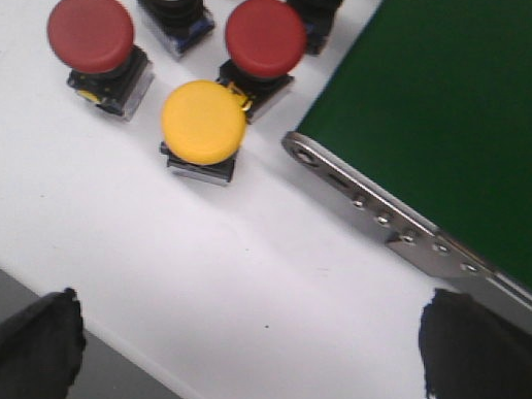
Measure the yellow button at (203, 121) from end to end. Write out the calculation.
Actual span ≈ 3.8 cm
Opposite edges: (203, 80), (203, 164)
Span in the image = 164 − 80 = 84 px
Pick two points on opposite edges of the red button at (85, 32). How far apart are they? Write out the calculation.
Actual span ≈ 3.7 cm
Opposite edges: (47, 32), (133, 32)
Span in the image = 133 − 47 = 86 px
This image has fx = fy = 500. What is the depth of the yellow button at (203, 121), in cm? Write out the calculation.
Distance from the camera = focal length × actual span / span in the image = 500 × 3.8 / 84 = 22.6 cm
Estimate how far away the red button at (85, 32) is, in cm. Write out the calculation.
Distance from the camera = focal length × actual span / span in the image = 500 × 3.7 / 86 = 21.5 cm
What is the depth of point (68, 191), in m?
0.287
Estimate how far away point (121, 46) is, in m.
0.227
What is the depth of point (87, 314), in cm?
27.9
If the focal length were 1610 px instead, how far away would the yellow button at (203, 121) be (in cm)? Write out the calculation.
Distance from the camera = focal length × actual span / span in the image = 1610 × 3.8 / 84 = 72.8 cm
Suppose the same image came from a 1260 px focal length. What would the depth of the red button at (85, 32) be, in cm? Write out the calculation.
Distance from the camera = focal length × actual span / span in the image = 1260 × 3.7 / 86 = 54.2 cm
